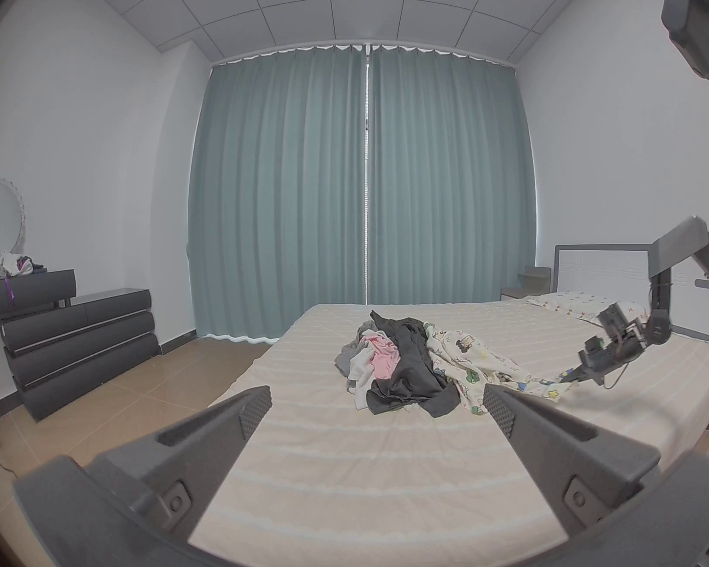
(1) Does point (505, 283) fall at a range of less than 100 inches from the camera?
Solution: Yes.
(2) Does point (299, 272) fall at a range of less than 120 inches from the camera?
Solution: Yes.
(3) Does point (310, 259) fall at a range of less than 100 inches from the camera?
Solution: Yes.
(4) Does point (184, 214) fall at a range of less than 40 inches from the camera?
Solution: No.
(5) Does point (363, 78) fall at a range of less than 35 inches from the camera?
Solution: No.
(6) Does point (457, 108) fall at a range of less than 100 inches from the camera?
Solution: Yes.
